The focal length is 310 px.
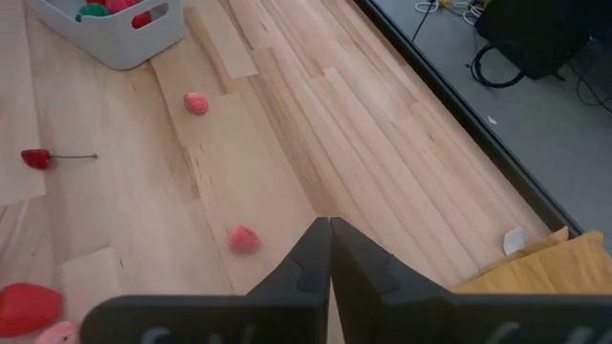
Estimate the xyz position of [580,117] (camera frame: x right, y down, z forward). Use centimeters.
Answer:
(172.6, -35.3, 191.0)

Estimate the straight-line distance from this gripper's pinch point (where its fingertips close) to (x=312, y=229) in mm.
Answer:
18

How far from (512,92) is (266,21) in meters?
1.984

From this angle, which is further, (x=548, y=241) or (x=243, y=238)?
(x=548, y=241)

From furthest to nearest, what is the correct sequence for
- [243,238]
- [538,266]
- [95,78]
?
[95,78] > [538,266] > [243,238]

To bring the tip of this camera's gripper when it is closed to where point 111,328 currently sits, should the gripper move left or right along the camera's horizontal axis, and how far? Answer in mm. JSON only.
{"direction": "left", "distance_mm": 33}

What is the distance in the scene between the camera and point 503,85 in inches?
73.56

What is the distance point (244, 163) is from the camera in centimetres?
36.9

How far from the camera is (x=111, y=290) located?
279mm

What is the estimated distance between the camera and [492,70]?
77.69 inches

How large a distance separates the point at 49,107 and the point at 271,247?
31.0 centimetres

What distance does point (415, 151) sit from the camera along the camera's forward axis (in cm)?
42.6

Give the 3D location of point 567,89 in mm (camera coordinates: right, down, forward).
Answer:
(1750, -559, 2035)

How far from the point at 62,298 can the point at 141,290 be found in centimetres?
6.3

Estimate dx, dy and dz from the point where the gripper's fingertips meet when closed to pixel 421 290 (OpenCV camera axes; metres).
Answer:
(0.012, 0.004, -0.050)

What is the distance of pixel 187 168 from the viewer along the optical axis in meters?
0.353

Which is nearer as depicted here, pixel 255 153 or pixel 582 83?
pixel 255 153

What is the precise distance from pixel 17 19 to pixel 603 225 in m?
2.236

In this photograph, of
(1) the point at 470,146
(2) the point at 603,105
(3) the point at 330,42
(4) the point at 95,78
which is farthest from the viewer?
(2) the point at 603,105

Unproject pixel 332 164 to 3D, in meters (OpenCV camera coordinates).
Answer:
(0.037, -0.011, 0.391)

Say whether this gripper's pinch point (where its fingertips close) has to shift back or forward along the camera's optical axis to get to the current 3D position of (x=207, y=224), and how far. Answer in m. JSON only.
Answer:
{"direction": "forward", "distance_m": 0.216}

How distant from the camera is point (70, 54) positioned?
0.409 meters

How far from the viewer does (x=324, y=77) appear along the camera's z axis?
469 millimetres

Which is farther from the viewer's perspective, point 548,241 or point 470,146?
point 470,146

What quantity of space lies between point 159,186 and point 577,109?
8.246 ft

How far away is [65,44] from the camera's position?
16.44 inches

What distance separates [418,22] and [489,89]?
2.228 feet
